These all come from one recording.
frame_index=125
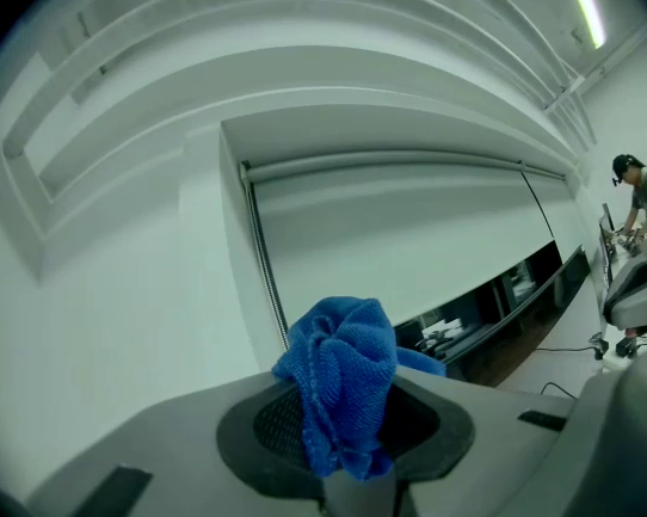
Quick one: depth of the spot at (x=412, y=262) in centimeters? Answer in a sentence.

The spot at (x=412, y=262) appears at a camera distance of 53.2 cm.

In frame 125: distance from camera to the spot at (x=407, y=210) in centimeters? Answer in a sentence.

Measured from the camera, the spot at (x=407, y=210) is 59.0 cm away.

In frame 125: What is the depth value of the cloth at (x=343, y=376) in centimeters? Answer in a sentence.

Seen from the camera, the cloth at (x=343, y=376) lies at a depth of 7.9 cm.

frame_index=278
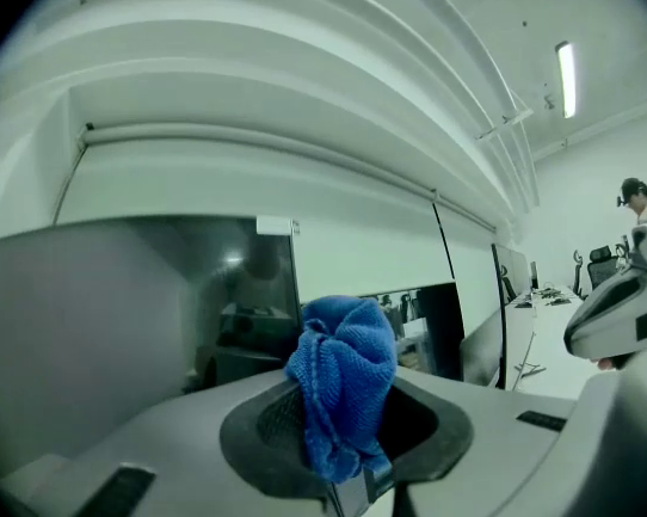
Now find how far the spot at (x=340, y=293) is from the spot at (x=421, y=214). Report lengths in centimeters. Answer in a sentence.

The spot at (x=340, y=293) lies at a distance from the spot at (x=421, y=214) of about 75.0 cm.

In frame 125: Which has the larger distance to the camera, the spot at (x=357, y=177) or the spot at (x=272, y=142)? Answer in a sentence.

From the camera's viewpoint, the farther of the spot at (x=357, y=177) and the spot at (x=272, y=142) is the spot at (x=357, y=177).

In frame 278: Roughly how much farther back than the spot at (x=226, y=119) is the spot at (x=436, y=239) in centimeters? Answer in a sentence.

Seen from the camera, the spot at (x=436, y=239) lies further off than the spot at (x=226, y=119) by about 43.7 cm.

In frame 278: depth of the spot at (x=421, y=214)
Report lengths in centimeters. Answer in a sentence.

The scene depth at the spot at (x=421, y=214) is 95.5 cm.

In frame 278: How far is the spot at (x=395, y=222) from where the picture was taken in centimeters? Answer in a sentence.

In camera coordinates, the spot at (x=395, y=222) has a depth of 80.9 cm.

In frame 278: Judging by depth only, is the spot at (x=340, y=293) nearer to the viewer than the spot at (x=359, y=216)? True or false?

True

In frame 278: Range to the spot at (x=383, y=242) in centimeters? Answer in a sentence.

The scene depth at the spot at (x=383, y=242) is 72.6 cm.

